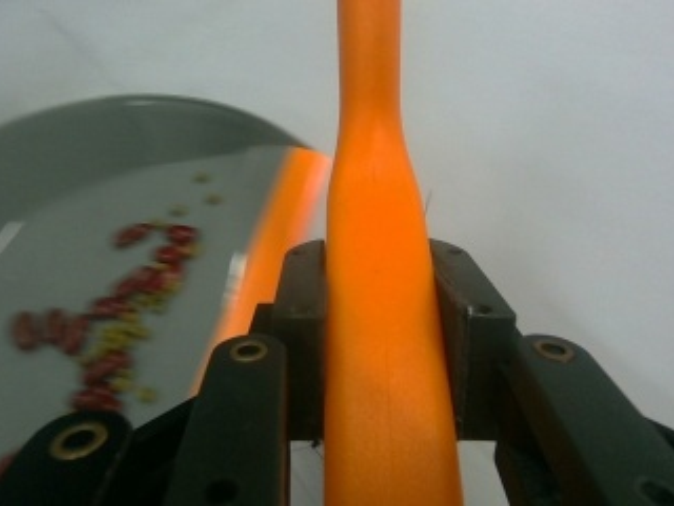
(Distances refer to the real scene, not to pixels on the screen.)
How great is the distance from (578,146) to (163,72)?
0.725 ft

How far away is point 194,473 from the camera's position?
4.8 cm

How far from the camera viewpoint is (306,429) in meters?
0.08

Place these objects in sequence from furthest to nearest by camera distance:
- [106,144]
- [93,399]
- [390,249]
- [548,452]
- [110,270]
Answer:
[106,144] → [110,270] → [93,399] → [390,249] → [548,452]

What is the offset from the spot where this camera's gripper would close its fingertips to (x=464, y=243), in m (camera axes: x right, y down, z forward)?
(0.041, -0.010, 0.063)

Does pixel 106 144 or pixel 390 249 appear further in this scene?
pixel 106 144

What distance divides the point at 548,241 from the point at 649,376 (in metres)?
0.06

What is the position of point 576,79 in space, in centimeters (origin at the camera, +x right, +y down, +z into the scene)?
(11.4, -8.3, 21.9)

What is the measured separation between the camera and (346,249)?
0.09 m

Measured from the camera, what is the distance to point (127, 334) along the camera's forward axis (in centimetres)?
17.0

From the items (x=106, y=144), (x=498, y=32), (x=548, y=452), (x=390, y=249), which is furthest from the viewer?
(x=498, y=32)

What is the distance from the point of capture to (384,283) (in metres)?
0.09

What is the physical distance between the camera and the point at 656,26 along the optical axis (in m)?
0.23

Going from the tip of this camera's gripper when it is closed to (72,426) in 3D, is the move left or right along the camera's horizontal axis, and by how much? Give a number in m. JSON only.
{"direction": "left", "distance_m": 0.042}

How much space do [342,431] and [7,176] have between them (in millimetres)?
215

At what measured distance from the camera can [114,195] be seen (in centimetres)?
21.1

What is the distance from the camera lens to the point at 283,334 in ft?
0.25

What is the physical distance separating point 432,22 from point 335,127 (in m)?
0.10

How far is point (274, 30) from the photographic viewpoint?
271 mm

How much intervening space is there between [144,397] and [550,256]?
15.3 cm

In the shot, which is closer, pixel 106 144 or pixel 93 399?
pixel 93 399

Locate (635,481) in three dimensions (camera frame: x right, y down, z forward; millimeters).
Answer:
(30, 23, 47)

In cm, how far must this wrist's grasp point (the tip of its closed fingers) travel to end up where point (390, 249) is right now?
2.2

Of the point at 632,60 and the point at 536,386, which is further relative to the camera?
the point at 632,60

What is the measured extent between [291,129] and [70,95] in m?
0.14

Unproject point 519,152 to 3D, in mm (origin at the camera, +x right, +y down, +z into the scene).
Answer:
(78, -43, 198)

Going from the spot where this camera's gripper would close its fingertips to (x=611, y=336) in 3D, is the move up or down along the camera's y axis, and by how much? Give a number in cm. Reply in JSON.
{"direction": "down", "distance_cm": 2.1}
